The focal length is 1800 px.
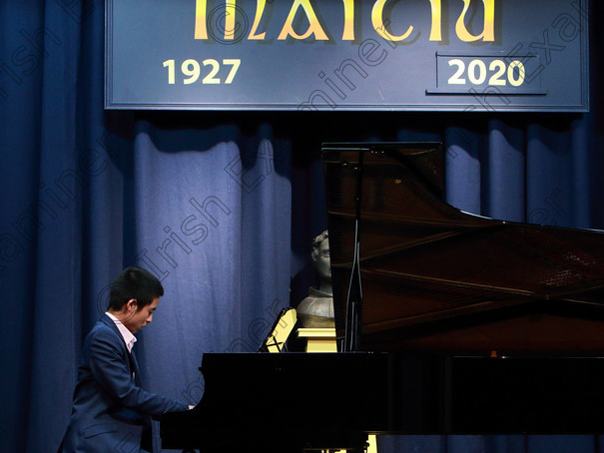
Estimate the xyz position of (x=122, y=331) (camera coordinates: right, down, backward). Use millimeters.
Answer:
(-666, 390, -6668)

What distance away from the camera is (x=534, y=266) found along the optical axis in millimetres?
5686

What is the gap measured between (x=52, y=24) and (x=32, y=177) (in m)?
0.76

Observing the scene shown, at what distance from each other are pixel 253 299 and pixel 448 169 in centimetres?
119

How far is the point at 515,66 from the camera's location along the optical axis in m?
8.96

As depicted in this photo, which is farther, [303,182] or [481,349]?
[303,182]

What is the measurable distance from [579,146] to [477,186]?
545mm

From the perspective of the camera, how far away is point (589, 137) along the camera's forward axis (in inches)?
366

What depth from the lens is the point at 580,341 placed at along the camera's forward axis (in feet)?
19.1

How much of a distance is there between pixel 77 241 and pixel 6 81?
0.87 meters

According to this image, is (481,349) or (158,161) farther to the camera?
(158,161)

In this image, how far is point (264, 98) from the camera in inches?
347

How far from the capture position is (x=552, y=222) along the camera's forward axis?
353 inches

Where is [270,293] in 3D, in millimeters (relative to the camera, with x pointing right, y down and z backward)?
(-156, 330, -8816)

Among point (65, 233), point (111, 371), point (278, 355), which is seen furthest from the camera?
point (65, 233)

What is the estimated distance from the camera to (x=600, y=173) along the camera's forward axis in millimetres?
9309

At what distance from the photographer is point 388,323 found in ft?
18.3

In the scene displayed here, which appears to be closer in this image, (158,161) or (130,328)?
(130,328)

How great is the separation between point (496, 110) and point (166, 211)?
1.69 m

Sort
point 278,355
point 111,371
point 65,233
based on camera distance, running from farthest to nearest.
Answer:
point 65,233, point 111,371, point 278,355

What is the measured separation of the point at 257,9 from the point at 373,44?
1.97 feet

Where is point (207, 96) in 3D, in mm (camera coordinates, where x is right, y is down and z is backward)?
(-463, -635, -8797)

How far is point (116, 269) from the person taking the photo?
8943 mm
